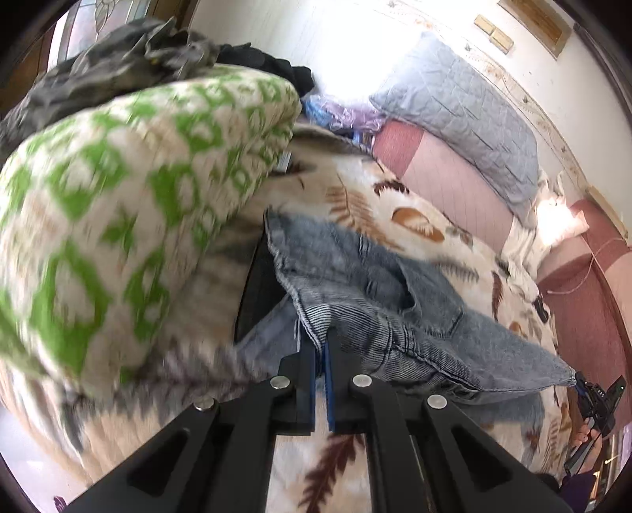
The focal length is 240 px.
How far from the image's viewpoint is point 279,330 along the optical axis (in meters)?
0.200

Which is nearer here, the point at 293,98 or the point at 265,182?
the point at 293,98

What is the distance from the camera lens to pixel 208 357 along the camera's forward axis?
173 mm

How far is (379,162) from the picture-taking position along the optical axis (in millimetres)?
534

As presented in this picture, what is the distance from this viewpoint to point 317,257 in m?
0.237

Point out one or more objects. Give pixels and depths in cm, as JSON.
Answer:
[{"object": "cream leaf-patterned blanket", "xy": [395, 213], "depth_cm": 47.8}, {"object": "folded green-and-white quilt", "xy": [130, 188], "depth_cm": 9.0}, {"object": "grey quilted pillow", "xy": [458, 117], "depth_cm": 44.7}]

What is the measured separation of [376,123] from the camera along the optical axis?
54.6 cm

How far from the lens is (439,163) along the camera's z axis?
0.543 meters

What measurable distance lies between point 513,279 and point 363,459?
72.0 cm

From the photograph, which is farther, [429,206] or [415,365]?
[429,206]

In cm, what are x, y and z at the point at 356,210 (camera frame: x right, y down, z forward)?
(7.2, -11.0, 41.2)

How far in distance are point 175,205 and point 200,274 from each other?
10.3cm

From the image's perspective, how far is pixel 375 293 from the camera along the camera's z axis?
243 mm

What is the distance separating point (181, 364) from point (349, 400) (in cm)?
14.9

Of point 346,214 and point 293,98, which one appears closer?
point 293,98

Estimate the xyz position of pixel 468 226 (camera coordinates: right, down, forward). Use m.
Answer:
(0.458, -0.137, 0.612)

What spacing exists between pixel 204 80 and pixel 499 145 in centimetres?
70.2

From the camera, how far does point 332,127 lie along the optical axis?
20.54 inches
